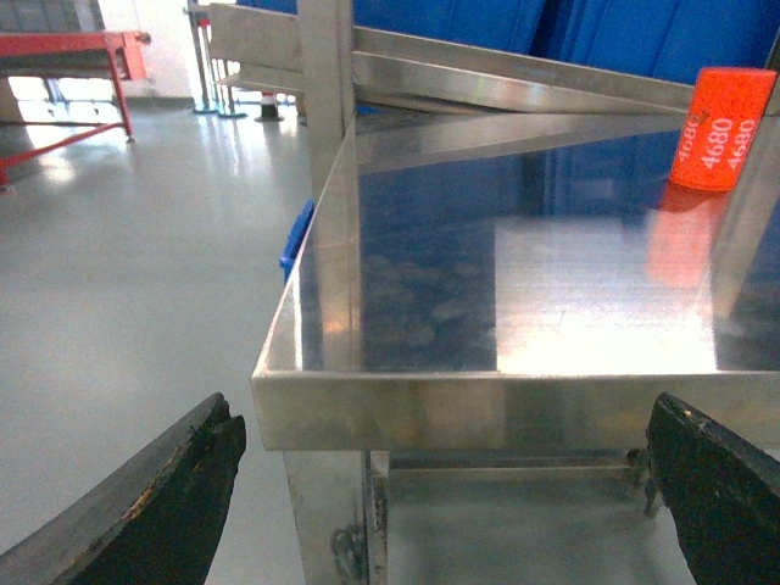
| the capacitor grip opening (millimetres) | 49 |
